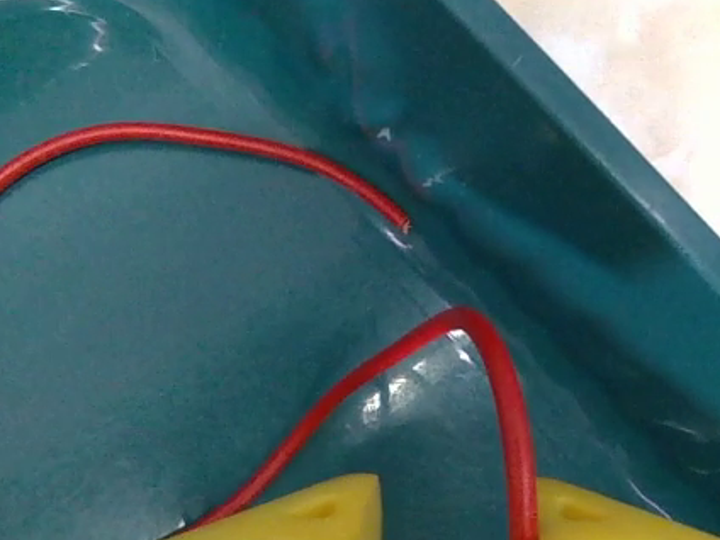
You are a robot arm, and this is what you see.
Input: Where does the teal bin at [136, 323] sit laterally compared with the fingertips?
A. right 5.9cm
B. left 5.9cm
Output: B.
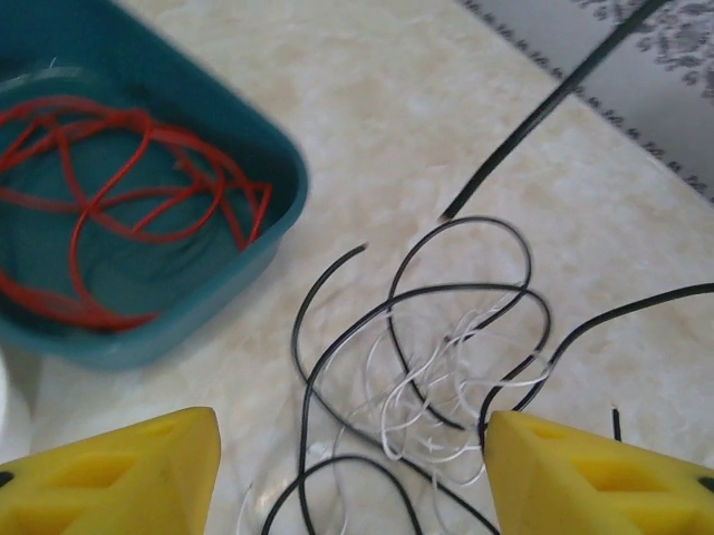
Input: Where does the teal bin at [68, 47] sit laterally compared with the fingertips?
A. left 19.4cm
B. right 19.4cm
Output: A.
